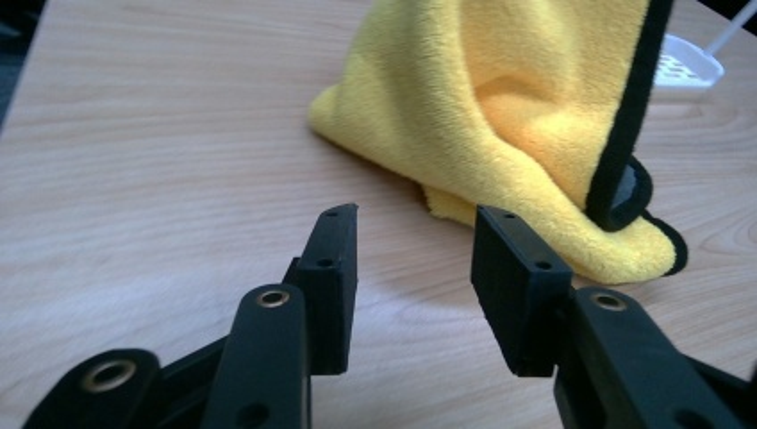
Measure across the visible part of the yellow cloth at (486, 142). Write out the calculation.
Real span ≈ 12.8 cm
Edges: (332, 142), (634, 142)
Span in the image = 634 − 332 = 302 px
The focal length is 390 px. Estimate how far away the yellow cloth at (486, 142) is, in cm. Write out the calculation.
Distance from the camera = focal length × real span / span in the image = 390 × 12.8 / 302 = 16.5 cm
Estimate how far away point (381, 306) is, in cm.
15.1
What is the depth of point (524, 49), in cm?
15.4
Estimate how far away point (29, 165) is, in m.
0.154
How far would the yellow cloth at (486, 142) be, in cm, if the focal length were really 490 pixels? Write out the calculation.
Distance from the camera = focal length × real span / span in the image = 490 × 12.8 / 302 = 20.8 cm
